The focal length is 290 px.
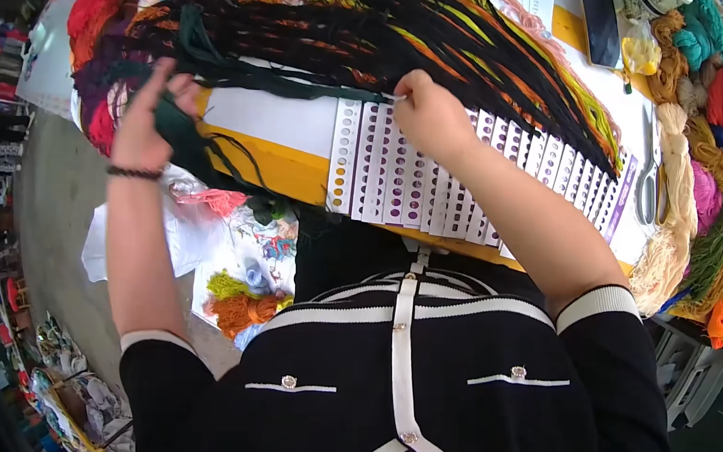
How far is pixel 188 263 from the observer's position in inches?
35.20

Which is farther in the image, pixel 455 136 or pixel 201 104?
pixel 201 104

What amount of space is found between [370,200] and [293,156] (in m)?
0.124

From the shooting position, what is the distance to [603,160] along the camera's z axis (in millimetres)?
319

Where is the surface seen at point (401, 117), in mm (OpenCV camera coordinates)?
(43, -122, 313)

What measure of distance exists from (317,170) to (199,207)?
0.763 metres

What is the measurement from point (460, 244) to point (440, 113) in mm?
182

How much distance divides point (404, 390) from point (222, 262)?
1.147m

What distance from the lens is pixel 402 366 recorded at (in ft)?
0.707

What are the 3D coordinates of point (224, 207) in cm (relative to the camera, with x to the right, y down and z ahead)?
(-50.5, -6.3, 99.4)

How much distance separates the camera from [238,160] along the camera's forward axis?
15.91 inches

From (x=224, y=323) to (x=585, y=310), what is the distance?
1.336 metres

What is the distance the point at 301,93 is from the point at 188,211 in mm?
735

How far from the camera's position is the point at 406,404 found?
191 millimetres

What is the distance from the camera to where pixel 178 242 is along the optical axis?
828 millimetres

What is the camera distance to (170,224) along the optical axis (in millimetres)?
788

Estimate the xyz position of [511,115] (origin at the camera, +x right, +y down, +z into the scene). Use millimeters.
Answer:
(198, -149, 336)

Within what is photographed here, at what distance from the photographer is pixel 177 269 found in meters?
0.848

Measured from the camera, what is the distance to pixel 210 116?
407 millimetres
